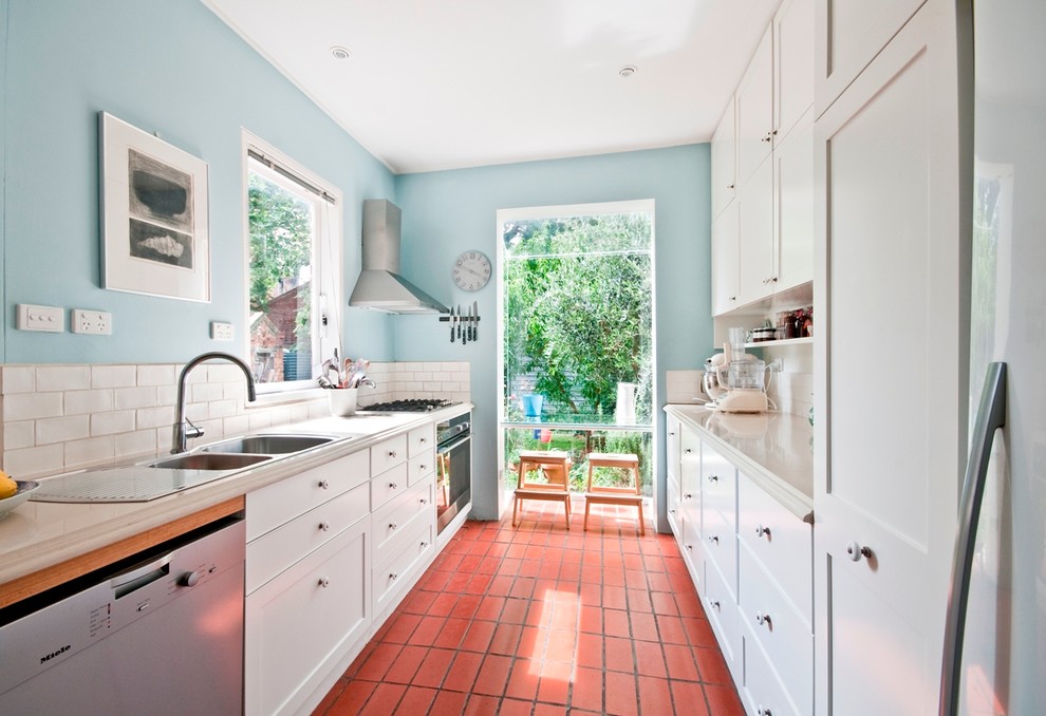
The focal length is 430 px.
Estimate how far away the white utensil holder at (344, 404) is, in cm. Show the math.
Edge pixels: (326, 390), (358, 390)
Real size ≈ 18.8 cm
Size in the image = 358 - 326 = 32 px
Depth = focal length · real size / size in the image = 430 · 18.8 / 32 = 252.6 cm
